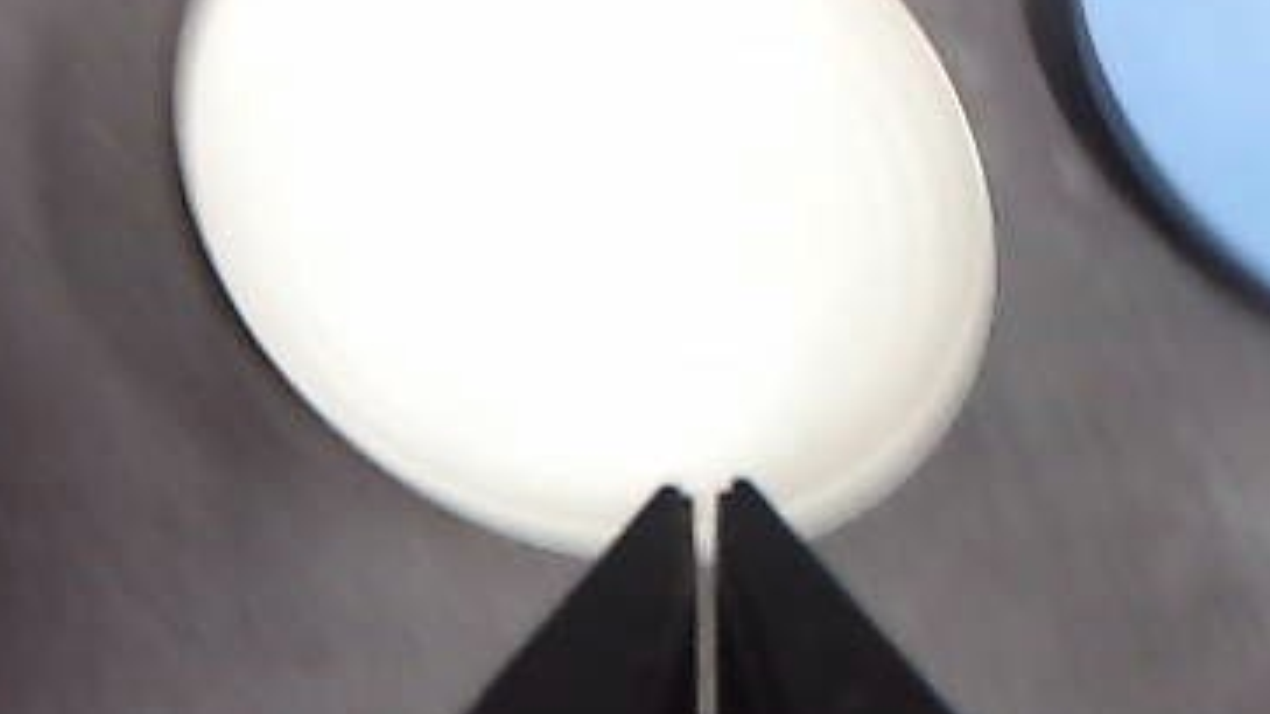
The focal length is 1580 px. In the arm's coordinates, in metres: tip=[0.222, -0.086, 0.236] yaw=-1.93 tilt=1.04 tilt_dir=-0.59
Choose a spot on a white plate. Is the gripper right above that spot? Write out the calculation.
White plate: pixel (582, 166)
Where the gripper would land: below the image
Error right in the image ≈ 0.044 m
Error up in the image ≈ 0.185 m
Image right, in the arm's axes = (cos(yaw), sin(yaw)) = (cos(-1.93), sin(-1.93)) = (-0.352, -0.936)
Image up, in the arm's axes = (-sin(yaw), cos(yaw)) = (0.936, -0.352)
Move = error right × image right + error up × image up = 0.044 × (-0.352, -0.936) + 0.185 × (0.936, -0.352) = (0.158, -0.106) m
Goal = tip + move = (0.222, -0.086) + (0.158, -0.106) = (0.380, -0.192) m
Length of the move = √(0.158² + (-0.106)²) = 0.190 m
Lined up (within 0.02 m)? 0.190 ≥ 0.02, so no
